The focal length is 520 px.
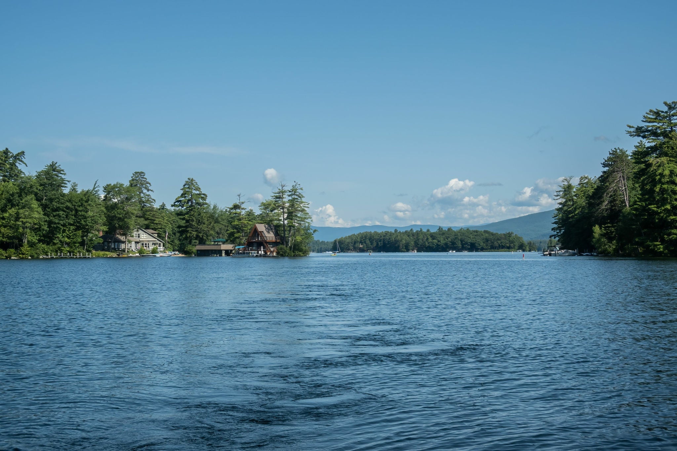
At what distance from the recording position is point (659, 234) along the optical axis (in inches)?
3081

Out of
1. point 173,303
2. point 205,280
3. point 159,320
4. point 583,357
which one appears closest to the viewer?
point 583,357

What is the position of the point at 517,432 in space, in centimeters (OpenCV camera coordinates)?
(326, 379, 943)

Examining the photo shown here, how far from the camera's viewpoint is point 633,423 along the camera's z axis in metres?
9.98

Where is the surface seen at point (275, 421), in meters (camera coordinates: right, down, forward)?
(-1.26, 3.92, 10.31)

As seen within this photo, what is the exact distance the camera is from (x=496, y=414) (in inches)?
412

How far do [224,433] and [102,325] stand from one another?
1513cm

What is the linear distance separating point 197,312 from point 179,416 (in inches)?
673

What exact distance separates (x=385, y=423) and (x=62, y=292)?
3463cm

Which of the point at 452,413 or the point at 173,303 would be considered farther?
the point at 173,303

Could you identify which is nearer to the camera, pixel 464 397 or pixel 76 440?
pixel 76 440

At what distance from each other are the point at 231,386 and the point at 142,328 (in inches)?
415

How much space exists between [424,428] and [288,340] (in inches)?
395

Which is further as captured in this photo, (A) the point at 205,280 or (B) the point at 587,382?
(A) the point at 205,280

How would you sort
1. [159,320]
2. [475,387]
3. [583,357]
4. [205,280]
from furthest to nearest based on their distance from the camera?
1. [205,280]
2. [159,320]
3. [583,357]
4. [475,387]

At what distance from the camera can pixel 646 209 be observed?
77375 millimetres

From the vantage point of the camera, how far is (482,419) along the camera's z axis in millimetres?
10180

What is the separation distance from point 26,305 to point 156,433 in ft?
80.6

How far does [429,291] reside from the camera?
39938 mm

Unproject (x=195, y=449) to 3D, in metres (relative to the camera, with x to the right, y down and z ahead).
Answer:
(-2.47, 3.86, 8.89)

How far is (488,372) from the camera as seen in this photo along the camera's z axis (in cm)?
1386

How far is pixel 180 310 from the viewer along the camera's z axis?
28031 millimetres

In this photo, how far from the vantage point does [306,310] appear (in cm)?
2802
